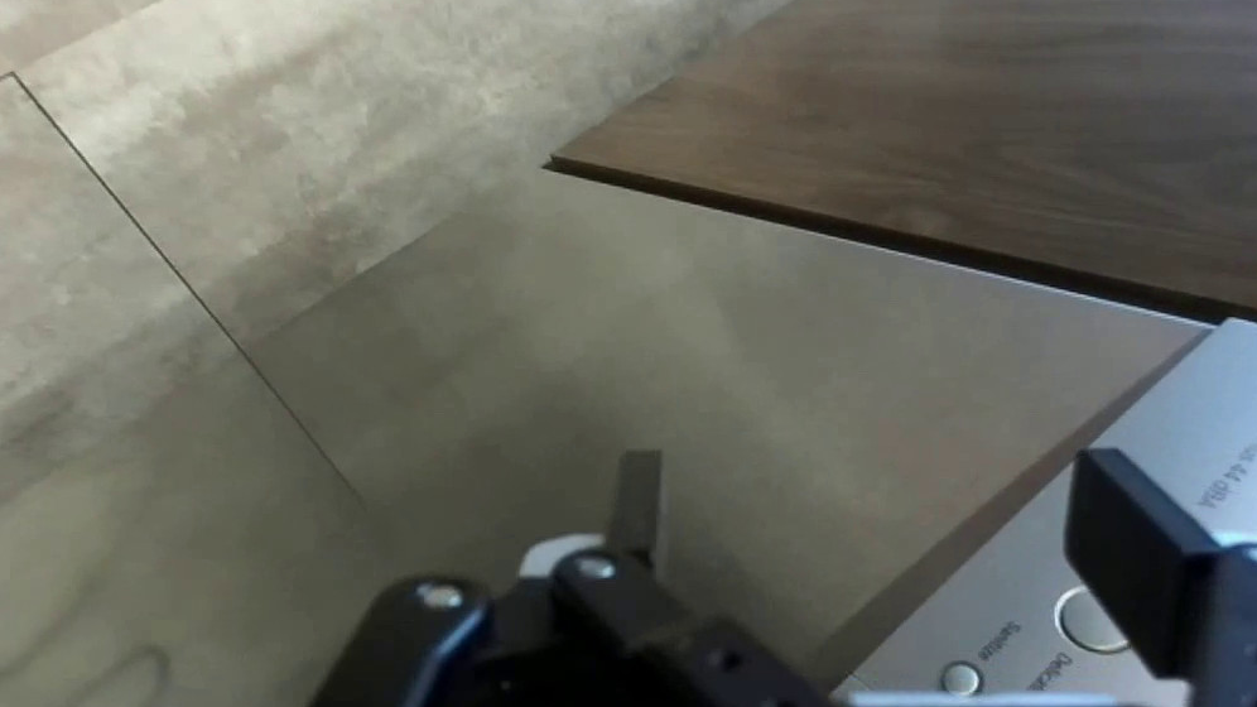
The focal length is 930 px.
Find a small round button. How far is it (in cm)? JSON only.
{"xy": [1085, 624], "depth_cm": 26.8}
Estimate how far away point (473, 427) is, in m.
0.502
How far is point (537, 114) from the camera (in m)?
0.949
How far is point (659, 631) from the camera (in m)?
0.099
